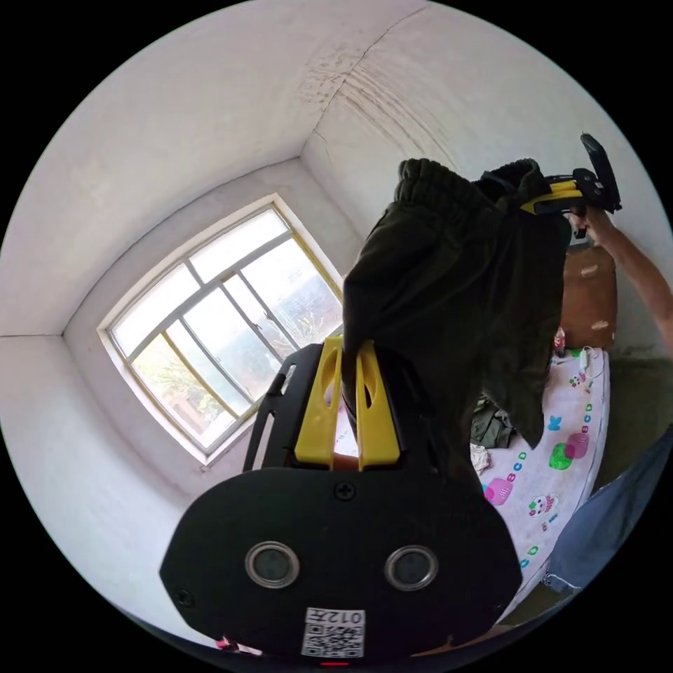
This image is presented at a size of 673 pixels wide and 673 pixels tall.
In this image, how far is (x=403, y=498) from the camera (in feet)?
0.145

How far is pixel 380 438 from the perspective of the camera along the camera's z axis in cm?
6.8

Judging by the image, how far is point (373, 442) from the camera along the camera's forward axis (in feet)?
0.219

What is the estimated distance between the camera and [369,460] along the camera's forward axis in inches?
2.42

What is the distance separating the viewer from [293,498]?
0.145 feet

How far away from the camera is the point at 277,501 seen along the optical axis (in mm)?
43

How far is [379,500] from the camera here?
4.4 centimetres

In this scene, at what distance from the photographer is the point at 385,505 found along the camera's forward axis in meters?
0.043

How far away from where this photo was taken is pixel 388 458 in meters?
0.062
